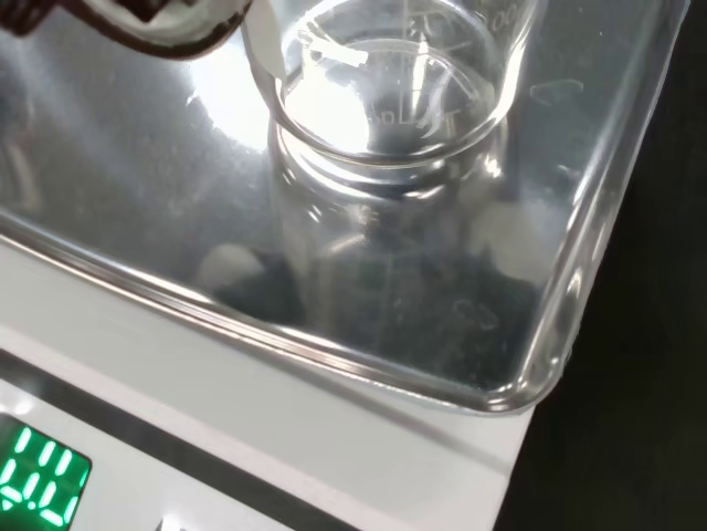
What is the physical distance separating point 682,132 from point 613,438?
121 millimetres

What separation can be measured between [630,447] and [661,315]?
0.146 feet

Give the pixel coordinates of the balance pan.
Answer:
(133, 188)

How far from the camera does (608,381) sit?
0.661 ft

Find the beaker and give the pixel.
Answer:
(388, 100)

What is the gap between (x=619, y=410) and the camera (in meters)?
0.197

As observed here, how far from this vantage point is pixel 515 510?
184mm

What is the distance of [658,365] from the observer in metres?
0.204

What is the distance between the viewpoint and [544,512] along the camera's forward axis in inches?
7.21

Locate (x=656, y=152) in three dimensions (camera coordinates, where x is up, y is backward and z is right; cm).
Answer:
(4.1, -24.4, 10.7)

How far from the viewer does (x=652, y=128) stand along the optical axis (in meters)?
0.249

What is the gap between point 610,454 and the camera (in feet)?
0.627

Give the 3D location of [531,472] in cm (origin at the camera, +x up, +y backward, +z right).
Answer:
(-5.7, -18.9, 4.9)

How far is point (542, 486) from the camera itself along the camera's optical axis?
0.612 feet

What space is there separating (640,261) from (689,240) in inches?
0.77

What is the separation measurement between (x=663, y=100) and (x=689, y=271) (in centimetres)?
7.4
